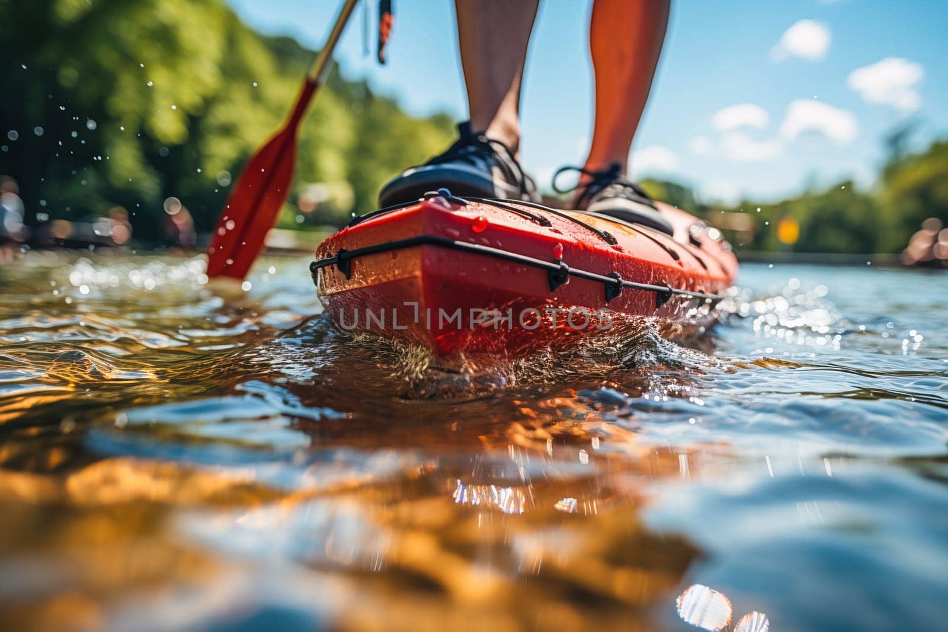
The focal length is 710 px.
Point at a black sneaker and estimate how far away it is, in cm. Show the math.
Location: (466, 172)
Edges: (382, 188), (521, 167)
Span in pixels = sqrt((521 - 382)^2 + (188 - 167)^2) = 141 px
Physical span: about 22.3 cm
Distance = focal length * physical span / span in pixels = 710 * 22.3 / 141 = 112.3 cm
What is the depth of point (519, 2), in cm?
121.2
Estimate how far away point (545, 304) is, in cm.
90.5
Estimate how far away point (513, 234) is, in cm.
87.4
